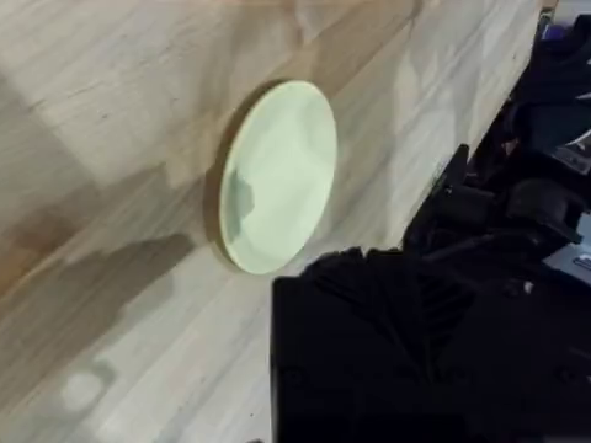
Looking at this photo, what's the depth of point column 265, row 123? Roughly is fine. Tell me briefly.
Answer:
Estimated at 238 millimetres.
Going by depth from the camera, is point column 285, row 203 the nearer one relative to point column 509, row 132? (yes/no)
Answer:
Yes
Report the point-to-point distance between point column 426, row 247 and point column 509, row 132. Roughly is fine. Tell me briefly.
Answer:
Somewhere around 1192 millimetres.
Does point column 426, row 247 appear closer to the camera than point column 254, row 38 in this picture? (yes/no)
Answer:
No
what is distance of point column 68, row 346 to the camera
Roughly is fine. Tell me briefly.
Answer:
Estimated at 176 millimetres.
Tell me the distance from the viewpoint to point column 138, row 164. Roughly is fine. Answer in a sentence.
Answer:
The depth is 181 millimetres.
